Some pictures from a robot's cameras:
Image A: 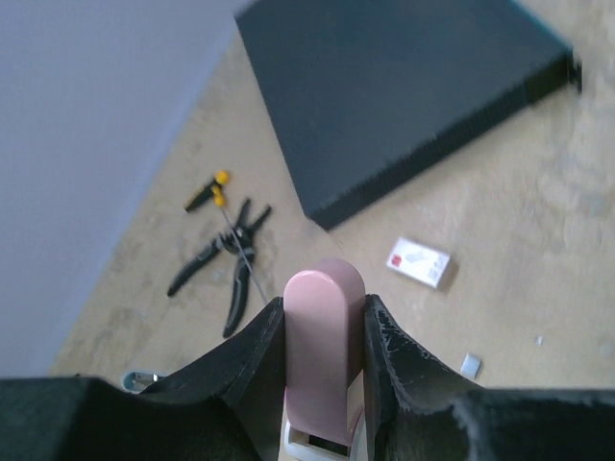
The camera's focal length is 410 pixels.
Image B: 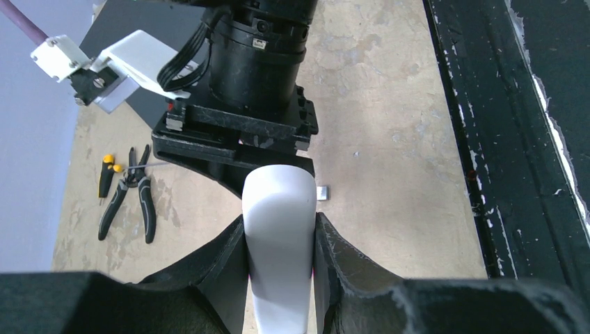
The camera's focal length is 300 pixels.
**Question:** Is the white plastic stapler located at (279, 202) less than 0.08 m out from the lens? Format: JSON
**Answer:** {"result": false}

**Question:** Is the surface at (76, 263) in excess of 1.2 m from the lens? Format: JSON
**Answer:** {"result": false}

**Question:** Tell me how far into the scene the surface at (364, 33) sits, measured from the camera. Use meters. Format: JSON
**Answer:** {"result_m": 0.356}

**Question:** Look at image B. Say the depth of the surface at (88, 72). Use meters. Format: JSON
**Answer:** {"result_m": 0.178}

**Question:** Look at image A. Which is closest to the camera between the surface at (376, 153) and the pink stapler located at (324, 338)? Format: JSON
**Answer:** {"result": "pink stapler located at (324, 338)"}

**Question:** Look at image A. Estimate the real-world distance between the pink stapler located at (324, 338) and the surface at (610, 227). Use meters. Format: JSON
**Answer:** {"result_m": 0.301}

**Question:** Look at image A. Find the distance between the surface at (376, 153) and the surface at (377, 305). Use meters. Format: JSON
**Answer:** {"result_m": 0.302}

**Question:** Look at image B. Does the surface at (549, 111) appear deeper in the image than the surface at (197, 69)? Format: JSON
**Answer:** {"result": true}

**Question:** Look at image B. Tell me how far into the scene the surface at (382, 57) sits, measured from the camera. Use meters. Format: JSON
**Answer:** {"result_m": 0.337}

